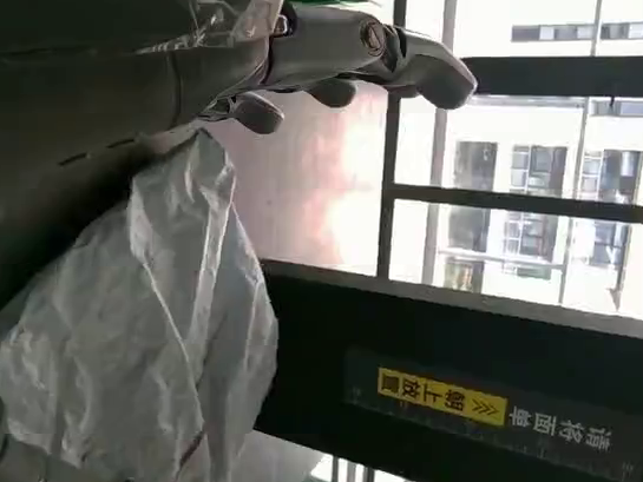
what is distance of the surface at [559, 355] to the camera
(Unit: inches)

12.4 in

For this image, determine the depth of the surface at [303, 309]. (Unit: inches)

15.6 in

Find the distance between the surface at [614, 348] and the camera. (Unit: inches)

11.8 in

How far is the surface at [395, 416] from me, looking through this camera in inches?

14.7 in

Work out how far the surface at [395, 416] is from the surface at [312, 294]. (Unit: inches)

4.3 in

Please estimate how far the surface at [303, 309] lies from the surface at [614, 348]. (Unit: inches)

8.5 in

